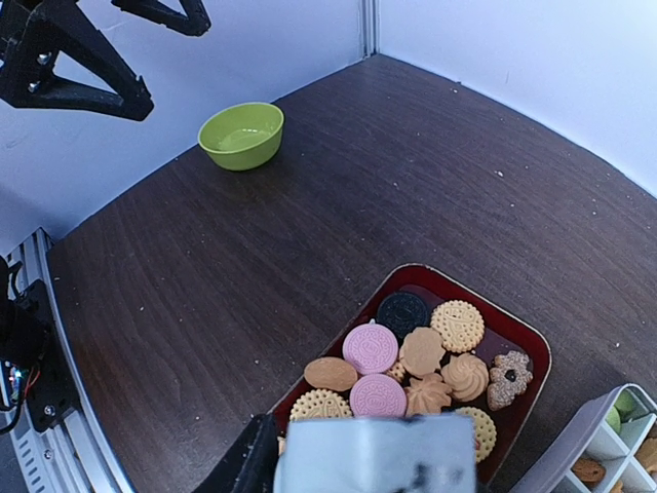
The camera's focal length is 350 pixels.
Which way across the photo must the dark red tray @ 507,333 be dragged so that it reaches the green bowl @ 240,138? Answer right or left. left
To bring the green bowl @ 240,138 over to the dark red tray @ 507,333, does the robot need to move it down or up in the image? down
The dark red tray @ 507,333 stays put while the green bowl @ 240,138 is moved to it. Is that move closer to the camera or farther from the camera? closer
